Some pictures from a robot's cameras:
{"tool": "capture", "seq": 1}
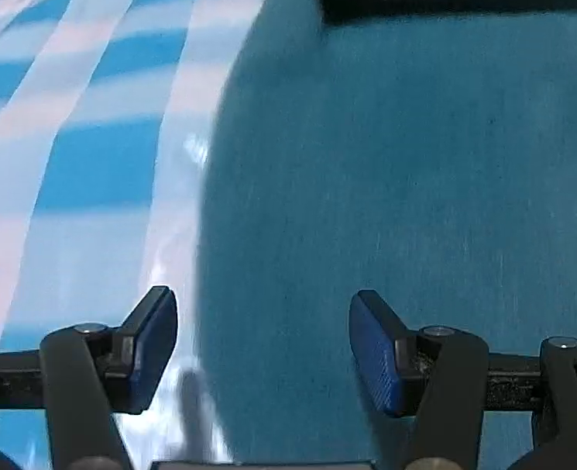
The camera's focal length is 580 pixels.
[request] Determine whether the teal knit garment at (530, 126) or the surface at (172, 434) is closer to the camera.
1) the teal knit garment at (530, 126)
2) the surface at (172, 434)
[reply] 2
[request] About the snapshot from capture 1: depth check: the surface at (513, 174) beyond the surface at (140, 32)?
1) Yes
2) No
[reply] 2
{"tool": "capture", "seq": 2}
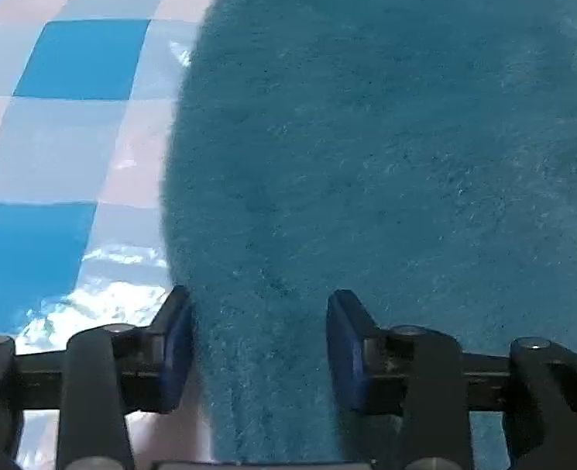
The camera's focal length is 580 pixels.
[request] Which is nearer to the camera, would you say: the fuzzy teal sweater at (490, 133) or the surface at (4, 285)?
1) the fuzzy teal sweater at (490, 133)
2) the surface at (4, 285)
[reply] 2
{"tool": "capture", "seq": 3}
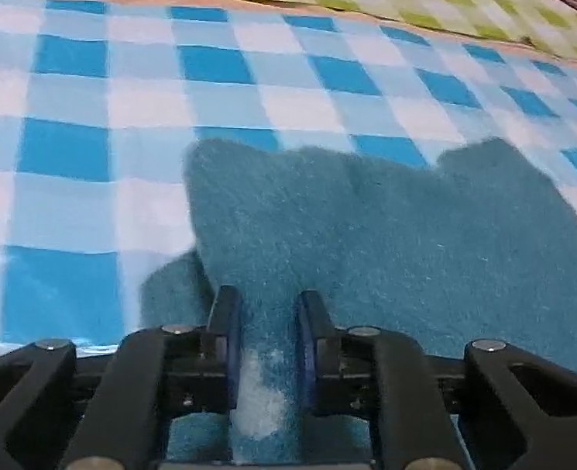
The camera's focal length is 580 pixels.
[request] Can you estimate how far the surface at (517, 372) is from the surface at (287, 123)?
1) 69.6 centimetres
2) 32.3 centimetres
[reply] 2
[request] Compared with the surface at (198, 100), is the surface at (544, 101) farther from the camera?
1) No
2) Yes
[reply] 2
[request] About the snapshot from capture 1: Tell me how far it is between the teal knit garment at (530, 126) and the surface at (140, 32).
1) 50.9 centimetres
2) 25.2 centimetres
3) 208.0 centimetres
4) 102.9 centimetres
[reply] 2
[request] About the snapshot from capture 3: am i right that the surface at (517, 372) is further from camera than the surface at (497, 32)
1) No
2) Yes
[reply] 1
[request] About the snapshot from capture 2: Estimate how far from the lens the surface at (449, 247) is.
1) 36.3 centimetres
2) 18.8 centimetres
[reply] 2
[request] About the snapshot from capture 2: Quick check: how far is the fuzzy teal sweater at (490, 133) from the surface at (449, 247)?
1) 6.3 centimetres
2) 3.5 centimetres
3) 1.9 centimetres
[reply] 1
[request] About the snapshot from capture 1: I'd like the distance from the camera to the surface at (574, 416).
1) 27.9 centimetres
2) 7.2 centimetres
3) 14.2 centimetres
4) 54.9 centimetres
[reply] 2
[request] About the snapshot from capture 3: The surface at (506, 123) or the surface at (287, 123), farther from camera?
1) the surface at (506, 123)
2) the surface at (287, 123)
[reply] 1
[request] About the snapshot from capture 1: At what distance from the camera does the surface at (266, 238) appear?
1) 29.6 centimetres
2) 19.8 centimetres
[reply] 2
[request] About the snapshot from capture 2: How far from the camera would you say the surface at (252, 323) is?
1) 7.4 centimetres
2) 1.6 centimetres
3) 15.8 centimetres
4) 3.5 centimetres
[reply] 3
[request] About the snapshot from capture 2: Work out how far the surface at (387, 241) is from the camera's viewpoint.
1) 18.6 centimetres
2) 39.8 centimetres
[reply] 1
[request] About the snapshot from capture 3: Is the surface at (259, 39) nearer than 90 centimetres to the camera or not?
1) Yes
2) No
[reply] 1
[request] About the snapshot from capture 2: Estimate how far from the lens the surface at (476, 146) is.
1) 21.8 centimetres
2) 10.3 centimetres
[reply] 1
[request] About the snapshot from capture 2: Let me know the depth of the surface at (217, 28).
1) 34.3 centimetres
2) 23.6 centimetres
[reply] 2
